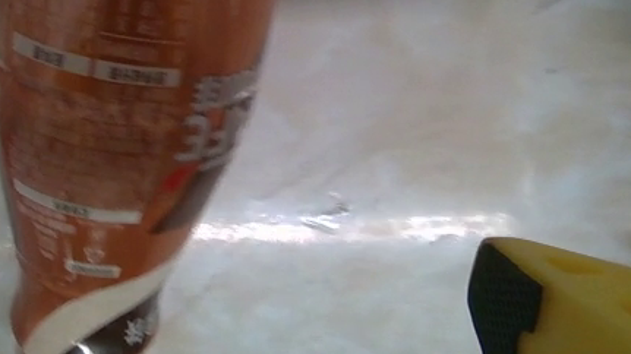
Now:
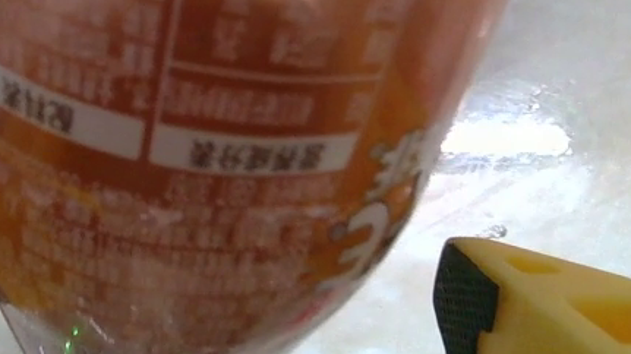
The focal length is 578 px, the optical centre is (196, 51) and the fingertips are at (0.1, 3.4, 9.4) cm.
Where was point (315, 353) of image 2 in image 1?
[222, 310]
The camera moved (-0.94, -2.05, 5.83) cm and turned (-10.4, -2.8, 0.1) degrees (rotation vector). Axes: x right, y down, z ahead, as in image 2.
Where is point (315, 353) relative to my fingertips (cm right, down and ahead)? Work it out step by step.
Match in image 1: (222, 310)
Lens distortion: small
With the camera's turn undone = (222, 310) rotated by (10.4, 2.8, -0.1) degrees = (248, 193)
Parallax in y = 193 − 353 = -160 px
Pixels from centre = 193 − 51 = 142 px
Depth = (focal length × move down − pixels from centre × move ahead) ÷ parallax = (578 × (-2.05) − 142 × 5.83) ÷ (-160) = (-1184.9 − 827.86) ÷ (-160) = -2012.76 ÷ (-160) = 12.6 cm
Right of the camera = (x − centre x) × depth ÷ focal length = (315 − 196) × 12.6 ÷ 578 = 2.6 cm
Down from the camera = (y − centre y) × depth ÷ focal length = (353 − 51) × 12.6 ÷ 578 = 6.6 cm
From the fingertips = (right, down, depth) − fingertips = (2.6, 6.6, 12.6) − (0.1, 3.4, 9.4) = (2.5, 3.2, 3.2) cm
Between the fingers? no
